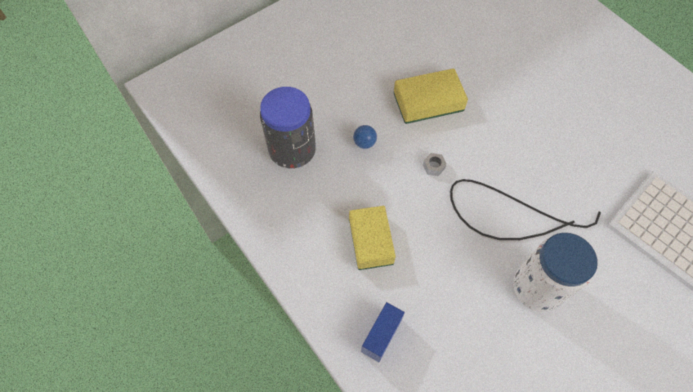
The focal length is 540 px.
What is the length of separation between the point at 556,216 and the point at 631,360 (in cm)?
23.0

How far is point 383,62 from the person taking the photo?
3.265ft

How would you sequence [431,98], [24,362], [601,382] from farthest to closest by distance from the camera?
[24,362] → [431,98] → [601,382]

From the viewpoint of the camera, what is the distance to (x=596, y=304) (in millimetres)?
796

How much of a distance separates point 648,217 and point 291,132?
1.844ft

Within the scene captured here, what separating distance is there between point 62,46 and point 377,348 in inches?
75.28

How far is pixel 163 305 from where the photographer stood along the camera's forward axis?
1626mm

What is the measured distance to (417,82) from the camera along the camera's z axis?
93.2cm

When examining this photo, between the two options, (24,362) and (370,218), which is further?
(24,362)

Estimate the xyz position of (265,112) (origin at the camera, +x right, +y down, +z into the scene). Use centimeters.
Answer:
(-11.9, -12.2, 79.6)

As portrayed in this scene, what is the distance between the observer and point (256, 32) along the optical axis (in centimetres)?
102.8

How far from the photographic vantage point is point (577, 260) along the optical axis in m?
0.687

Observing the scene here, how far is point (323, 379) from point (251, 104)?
0.896 metres

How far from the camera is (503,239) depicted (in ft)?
2.745

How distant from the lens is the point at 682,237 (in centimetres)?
82.4

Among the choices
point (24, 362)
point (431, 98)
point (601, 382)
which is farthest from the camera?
point (24, 362)

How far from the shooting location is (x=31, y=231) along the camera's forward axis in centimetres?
173.2

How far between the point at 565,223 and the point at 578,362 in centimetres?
21.0

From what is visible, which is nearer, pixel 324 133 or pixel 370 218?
pixel 370 218

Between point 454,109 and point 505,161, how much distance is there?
4.87 inches

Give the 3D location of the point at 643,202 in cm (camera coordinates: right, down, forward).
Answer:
(46.4, 1.0, 85.1)

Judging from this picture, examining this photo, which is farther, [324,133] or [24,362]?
[24,362]

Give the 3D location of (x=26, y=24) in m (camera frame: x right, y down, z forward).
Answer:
(-1.245, -0.666, 2.118)
